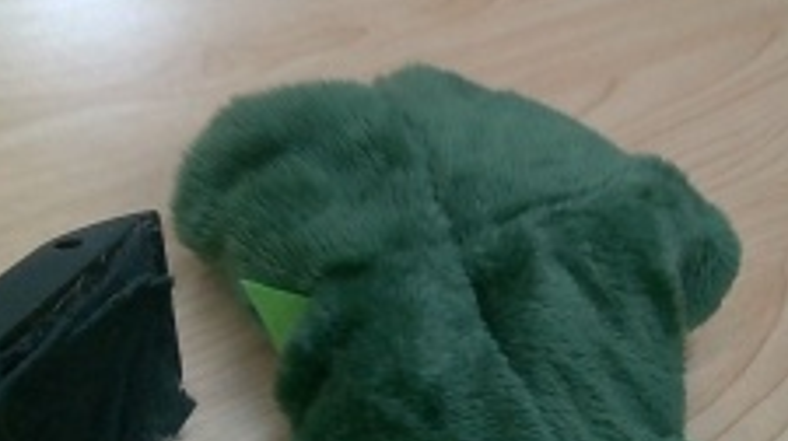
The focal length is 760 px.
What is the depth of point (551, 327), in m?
0.166
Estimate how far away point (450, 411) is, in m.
0.152
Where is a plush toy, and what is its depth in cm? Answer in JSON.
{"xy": [485, 334], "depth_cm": 16.4}
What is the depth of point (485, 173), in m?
0.183
